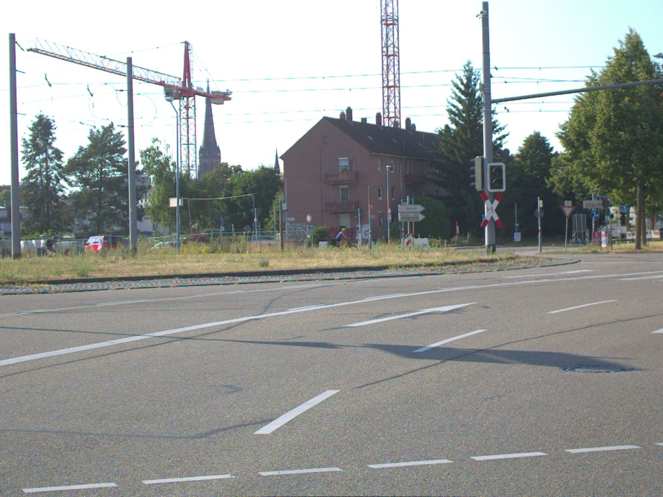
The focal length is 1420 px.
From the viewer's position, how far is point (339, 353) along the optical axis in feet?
54.0

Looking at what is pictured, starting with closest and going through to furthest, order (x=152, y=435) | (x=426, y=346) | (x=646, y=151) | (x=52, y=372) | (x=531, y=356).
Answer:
(x=152, y=435), (x=52, y=372), (x=531, y=356), (x=426, y=346), (x=646, y=151)

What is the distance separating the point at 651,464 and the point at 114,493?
11.2 ft

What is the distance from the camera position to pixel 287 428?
1055 centimetres

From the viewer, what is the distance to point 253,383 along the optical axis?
1349 cm

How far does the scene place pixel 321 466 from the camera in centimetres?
893

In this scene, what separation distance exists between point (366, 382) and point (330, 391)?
80 cm

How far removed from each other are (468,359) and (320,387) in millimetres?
2854

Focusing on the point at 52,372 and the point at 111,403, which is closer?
the point at 111,403

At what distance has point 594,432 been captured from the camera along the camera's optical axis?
10.2 metres

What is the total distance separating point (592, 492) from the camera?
8.04m

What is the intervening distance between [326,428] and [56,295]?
18169 millimetres

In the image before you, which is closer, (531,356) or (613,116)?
(531,356)

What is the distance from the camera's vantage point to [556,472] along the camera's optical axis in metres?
8.70

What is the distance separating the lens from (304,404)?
11.8 metres

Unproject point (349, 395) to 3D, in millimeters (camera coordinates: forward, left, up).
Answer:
(12460, -156, -1284)

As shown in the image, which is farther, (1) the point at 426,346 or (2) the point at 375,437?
(1) the point at 426,346

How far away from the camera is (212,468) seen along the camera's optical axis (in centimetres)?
884

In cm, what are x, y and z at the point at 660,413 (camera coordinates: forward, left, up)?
(1122, -261, -129)

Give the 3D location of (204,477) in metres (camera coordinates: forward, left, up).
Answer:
(8.54, 0.76, -1.37)

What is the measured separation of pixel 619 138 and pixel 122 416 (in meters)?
68.4

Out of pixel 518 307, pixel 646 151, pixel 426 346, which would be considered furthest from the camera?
pixel 646 151

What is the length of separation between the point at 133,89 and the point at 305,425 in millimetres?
51570
